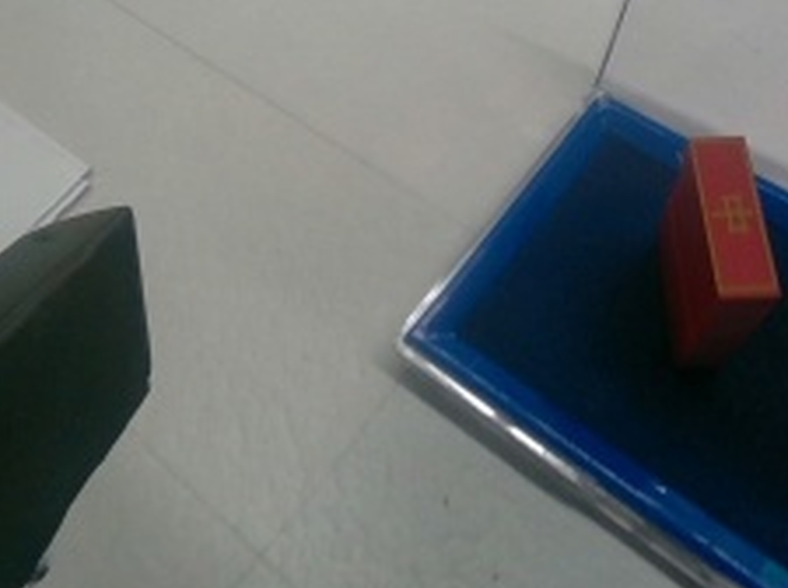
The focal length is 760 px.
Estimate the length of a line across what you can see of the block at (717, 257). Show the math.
Physical span ≈ 4.3 cm
Opposite edges: (703, 136), (729, 352)
Span in pixels = sqrt((729 - 703)^2 + (352 - 136)^2) = 218 px
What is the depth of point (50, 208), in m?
0.22
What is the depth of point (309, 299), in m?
0.20
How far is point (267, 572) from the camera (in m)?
0.17
